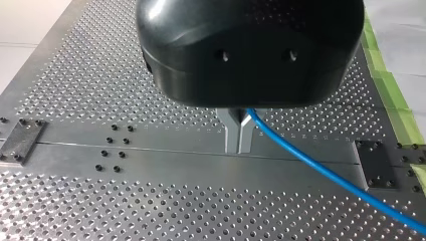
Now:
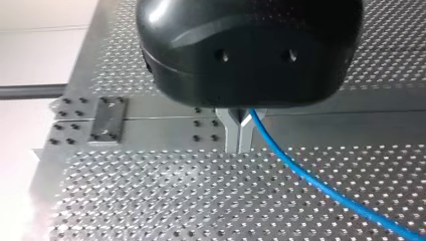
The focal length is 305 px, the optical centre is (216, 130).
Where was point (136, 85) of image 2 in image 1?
[58, 110]
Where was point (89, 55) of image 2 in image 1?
[25, 77]
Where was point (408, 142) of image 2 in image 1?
[298, 192]
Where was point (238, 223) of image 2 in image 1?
out of view
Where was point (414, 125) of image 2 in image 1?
[309, 176]
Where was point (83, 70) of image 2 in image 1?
[14, 91]
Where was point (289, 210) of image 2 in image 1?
out of view
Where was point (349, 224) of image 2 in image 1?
out of view
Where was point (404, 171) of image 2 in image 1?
[287, 220]
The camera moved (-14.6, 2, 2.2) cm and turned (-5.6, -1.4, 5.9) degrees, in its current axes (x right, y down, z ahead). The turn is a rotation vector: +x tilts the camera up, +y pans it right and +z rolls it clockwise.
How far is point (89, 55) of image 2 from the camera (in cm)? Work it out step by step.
In image 1: (25, 77)
Lens distortion: small
With the camera's turn undone = (25, 77) rotated by (5.6, 1.4, -5.9) degrees = (26, 67)
Disparity in x = 26 − 89 = -63 px
Pixels from centre = 26 − 216 = -190 px
Depth = (focal length × move right − pixels from centre × move ahead) / disparity = (305 × (-14.6) − (-190) × 2.2) / (-63) = (-4453 − (-418)) / (-63) = -4035 / (-63) = 64.0 cm
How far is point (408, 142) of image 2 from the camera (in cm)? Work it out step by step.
In image 1: (298, 192)
Lens distortion: small
With the camera's turn undone = (298, 192) rotated by (5.6, 1.4, -5.9) degrees = (309, 153)
Disparity in x = 309 − 408 = -99 px
Pixels from centre = 309 − 216 = 93 px
Depth = (focal length × move right − pixels from centre × move ahead) / disparity = (305 × (-14.6) − 93 × 2.2) / (-99) = (-4453 − 204.6) / (-99) = -4657.6 / (-99) = 47.0 cm
